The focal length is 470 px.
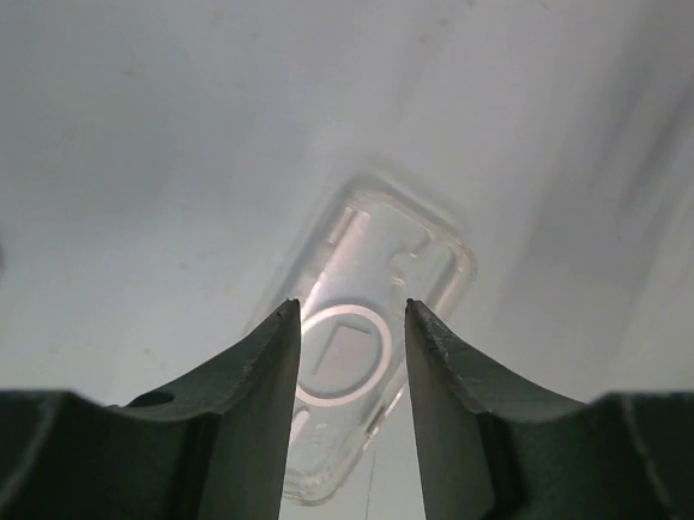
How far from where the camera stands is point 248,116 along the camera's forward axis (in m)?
0.173

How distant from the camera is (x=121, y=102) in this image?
156 millimetres

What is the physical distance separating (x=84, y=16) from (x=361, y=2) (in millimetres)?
95

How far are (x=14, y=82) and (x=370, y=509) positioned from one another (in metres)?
0.252

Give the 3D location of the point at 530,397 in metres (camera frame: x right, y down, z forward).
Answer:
(0.030, 0.022, 0.075)

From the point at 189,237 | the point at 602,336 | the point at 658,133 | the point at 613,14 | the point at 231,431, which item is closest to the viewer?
the point at 231,431

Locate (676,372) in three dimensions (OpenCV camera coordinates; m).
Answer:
(0.244, 0.083, 0.338)

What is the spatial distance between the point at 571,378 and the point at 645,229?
10.2cm

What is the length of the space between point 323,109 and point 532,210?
124 millimetres

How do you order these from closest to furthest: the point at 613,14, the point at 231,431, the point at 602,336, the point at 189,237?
the point at 231,431
the point at 189,237
the point at 613,14
the point at 602,336

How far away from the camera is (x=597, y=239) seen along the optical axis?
26.4cm

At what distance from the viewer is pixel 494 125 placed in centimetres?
21.5

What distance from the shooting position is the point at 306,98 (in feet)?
0.587

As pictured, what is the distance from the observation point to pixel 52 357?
0.170 metres

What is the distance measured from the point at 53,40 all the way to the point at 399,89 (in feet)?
0.401

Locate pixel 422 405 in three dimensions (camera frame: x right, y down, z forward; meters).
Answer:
(0.018, 0.036, 0.114)

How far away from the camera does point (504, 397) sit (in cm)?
7.6

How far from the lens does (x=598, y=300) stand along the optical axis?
0.280m

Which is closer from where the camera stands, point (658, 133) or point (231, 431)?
point (231, 431)

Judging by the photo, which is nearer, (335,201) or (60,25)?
(60,25)

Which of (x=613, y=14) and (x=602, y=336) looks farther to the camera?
(x=602, y=336)

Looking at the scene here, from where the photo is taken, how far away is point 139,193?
0.544ft

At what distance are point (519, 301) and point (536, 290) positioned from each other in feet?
0.040
